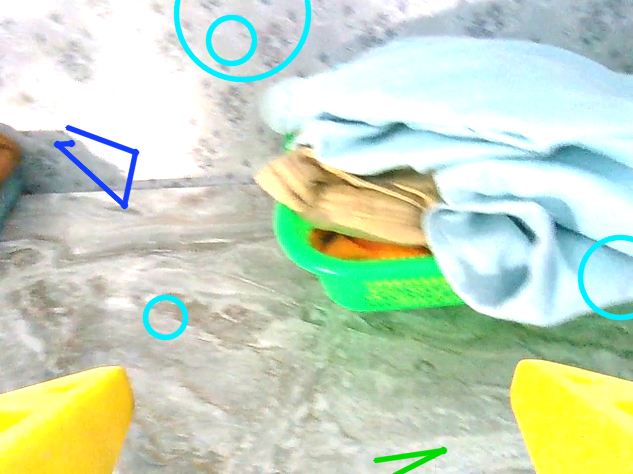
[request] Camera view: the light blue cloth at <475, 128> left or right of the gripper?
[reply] right
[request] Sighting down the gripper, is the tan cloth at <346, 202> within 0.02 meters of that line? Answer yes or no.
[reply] no
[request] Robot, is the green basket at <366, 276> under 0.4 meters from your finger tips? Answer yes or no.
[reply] yes
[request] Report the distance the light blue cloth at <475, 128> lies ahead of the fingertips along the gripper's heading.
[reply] 0.175 meters
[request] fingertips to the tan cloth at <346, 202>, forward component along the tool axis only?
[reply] 0.216 meters
